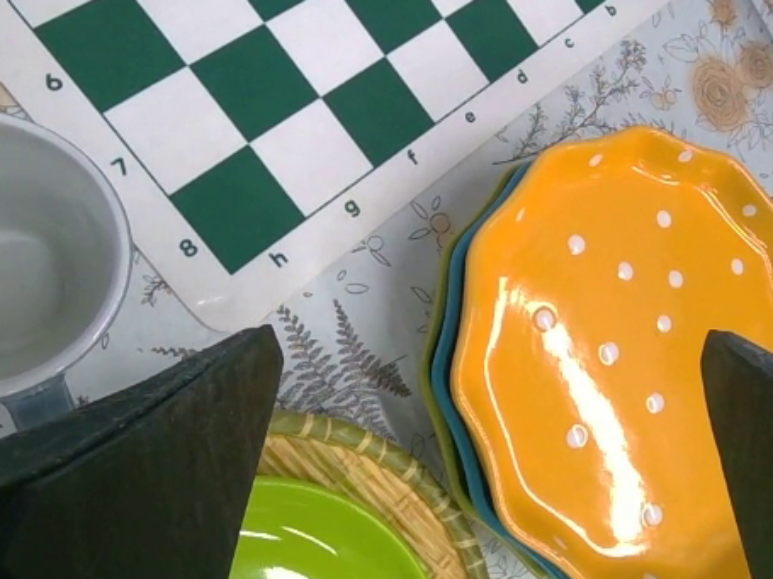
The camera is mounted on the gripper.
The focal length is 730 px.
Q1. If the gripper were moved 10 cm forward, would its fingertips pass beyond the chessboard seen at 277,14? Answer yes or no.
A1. no

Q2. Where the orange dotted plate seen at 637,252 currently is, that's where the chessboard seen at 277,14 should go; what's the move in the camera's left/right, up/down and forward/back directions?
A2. right by 15.1 cm, down by 9.8 cm, forward by 1.4 cm

